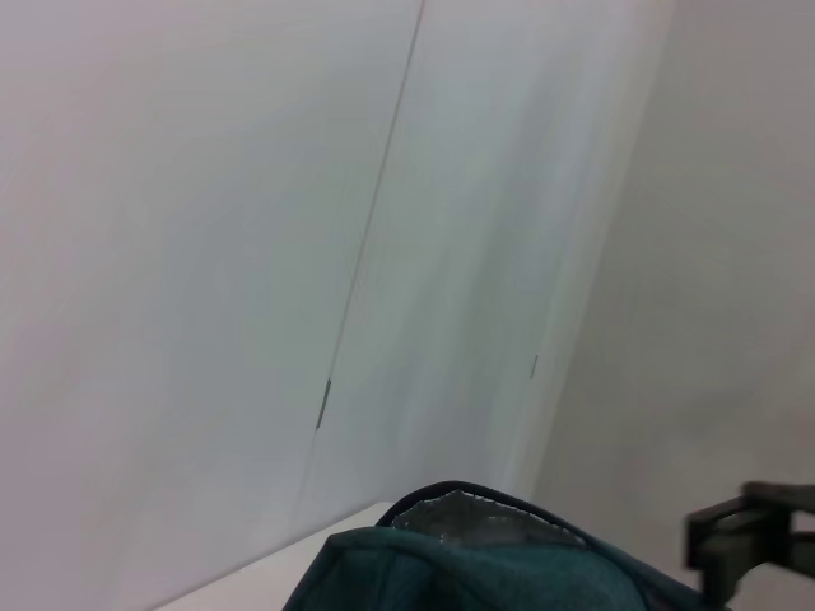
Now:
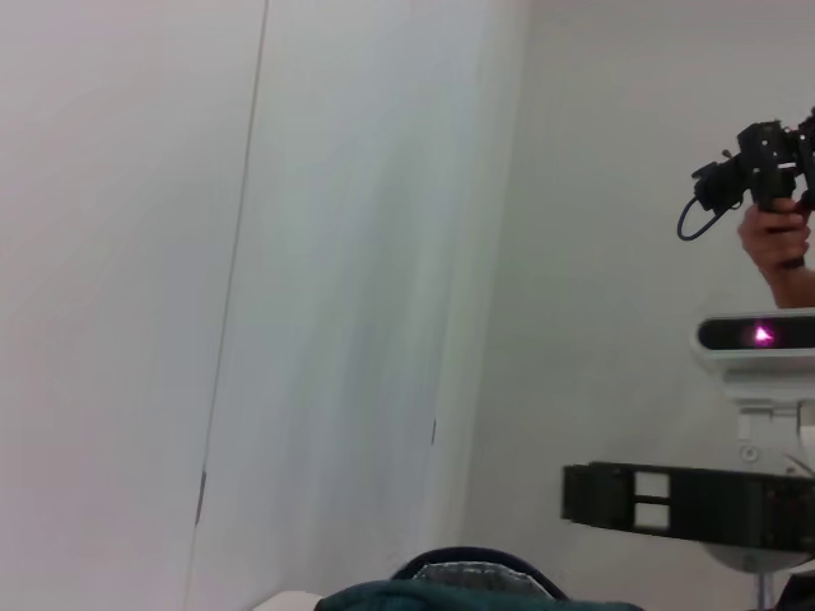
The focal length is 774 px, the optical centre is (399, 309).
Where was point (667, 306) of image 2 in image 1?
[801, 267]
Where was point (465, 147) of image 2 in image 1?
[614, 72]
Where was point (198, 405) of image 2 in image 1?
[333, 315]
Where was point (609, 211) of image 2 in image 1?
[754, 158]
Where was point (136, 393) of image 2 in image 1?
[282, 297]
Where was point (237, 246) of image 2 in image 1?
[388, 158]
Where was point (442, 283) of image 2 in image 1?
[567, 215]
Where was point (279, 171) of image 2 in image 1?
[437, 82]
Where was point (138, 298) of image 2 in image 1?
[294, 202]
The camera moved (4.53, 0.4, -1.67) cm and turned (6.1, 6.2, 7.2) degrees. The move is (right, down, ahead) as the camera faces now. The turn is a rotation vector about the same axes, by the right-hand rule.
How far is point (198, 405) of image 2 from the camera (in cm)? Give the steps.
In image 1: (333, 315)
Lens distortion: small
Corrected for the turn = (333, 315) rotated by (-6.1, -6.2, -7.2) degrees = (253, 412)
Disparity in x = 253 − 198 = 55 px
Pixels from centre = 253 − 399 = -146 px
Depth = (focal length × move right − pixels from centre × move ahead) ÷ disparity = (774 × 4.53 − (-146) × (-1.67)) ÷ 55 = (3506.22 − 243.82) ÷ 55 = 3262.4 ÷ 55 = 59.3 cm
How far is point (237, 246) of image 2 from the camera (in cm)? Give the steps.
In image 1: (388, 158)
Lens distortion: small
Corrected for the turn = (388, 158) rotated by (-6.1, -6.2, -7.2) degrees = (291, 249)
Disparity in x = 291 − 237 = 54 px
Pixels from centre = 291 − 399 = -108 px
Depth = (focal length × move right − pixels from centre × move ahead) ÷ disparity = (774 × 4.53 − (-108) × (-1.67)) ÷ 54 = (3506.22 − 180.36) ÷ 54 = 3325.86 ÷ 54 = 61.6 cm
